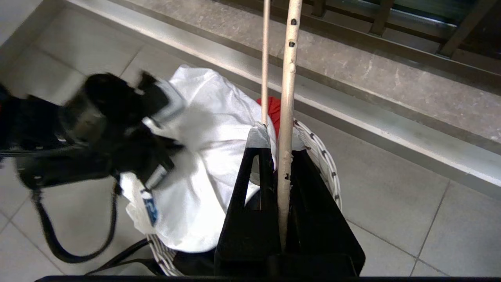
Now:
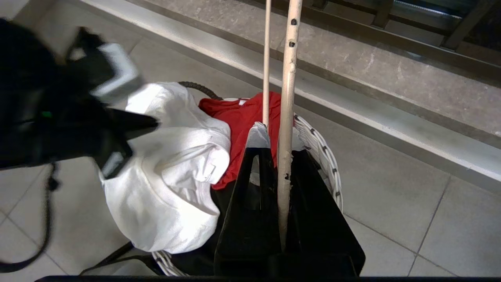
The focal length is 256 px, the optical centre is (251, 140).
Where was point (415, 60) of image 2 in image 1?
[412, 67]
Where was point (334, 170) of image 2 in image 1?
[333, 173]
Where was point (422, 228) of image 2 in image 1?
[422, 233]
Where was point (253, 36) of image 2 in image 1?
[254, 43]
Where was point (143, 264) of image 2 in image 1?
[145, 267]
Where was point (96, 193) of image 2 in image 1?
[97, 197]
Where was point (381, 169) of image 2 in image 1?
[381, 174]
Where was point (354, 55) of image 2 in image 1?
[352, 62]
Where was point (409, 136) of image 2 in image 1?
[408, 141]
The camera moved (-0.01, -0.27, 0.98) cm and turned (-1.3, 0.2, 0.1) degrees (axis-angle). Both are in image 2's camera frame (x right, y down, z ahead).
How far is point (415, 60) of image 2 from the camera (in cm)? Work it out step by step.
Match in image 1: (412, 67)
Lens distortion: small
With the camera's turn undone = (412, 67) rotated by (1.3, -0.2, -0.1) degrees = (412, 61)
Shift in x = 412 - 415 = -3 px, too small to triangulate
Depth by eye: about 50.6 cm
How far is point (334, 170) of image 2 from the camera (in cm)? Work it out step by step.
Match in image 1: (333, 173)
Lens distortion: small
With the camera's turn undone = (333, 173) rotated by (1.3, -0.2, -0.1) degrees = (332, 167)
Shift in y = 167 - 170 = -3 px, too small to triangulate
Depth by eye: about 41.3 cm
